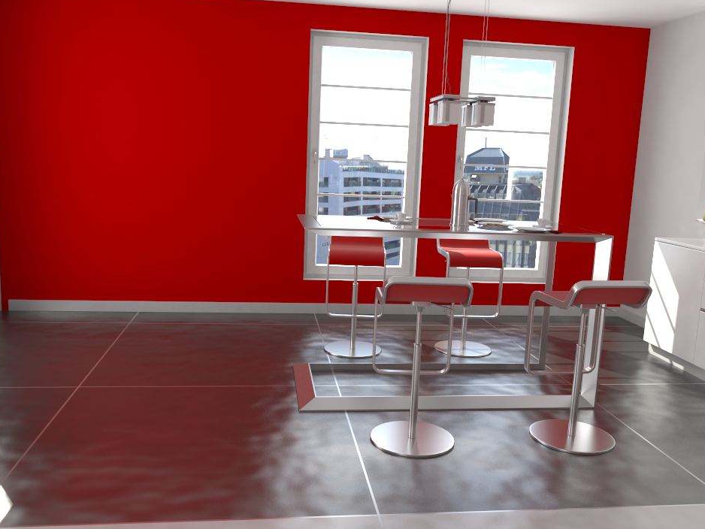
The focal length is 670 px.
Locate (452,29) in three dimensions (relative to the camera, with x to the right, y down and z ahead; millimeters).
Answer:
(850, -1989, 5663)

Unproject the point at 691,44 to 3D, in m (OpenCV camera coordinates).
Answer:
(2.70, -1.75, 5.32)

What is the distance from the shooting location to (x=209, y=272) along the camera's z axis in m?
5.72

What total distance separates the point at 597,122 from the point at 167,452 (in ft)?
15.5

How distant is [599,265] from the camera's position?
12.3ft

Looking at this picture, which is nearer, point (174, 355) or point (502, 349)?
point (174, 355)

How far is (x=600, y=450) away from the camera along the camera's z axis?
127 inches

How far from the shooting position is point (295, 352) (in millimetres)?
4696

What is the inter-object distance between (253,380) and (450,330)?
1.35m

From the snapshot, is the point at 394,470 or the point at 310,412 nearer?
the point at 394,470

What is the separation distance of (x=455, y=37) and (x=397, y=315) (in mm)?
2445

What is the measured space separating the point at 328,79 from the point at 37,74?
2321 mm

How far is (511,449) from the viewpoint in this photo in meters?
3.22

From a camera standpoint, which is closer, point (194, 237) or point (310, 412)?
point (310, 412)

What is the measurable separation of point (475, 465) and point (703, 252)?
2431 mm

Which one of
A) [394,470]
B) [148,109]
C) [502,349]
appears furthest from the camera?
[148,109]

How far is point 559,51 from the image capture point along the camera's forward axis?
19.5 ft

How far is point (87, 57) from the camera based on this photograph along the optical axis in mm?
5327

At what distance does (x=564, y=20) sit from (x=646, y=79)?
934 millimetres

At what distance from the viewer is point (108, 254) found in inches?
220

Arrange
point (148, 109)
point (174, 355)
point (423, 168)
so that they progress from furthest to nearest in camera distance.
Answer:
point (423, 168) → point (148, 109) → point (174, 355)

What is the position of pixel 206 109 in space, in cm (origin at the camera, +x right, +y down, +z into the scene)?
(-120, -128, 551)

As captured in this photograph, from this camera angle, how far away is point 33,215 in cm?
546
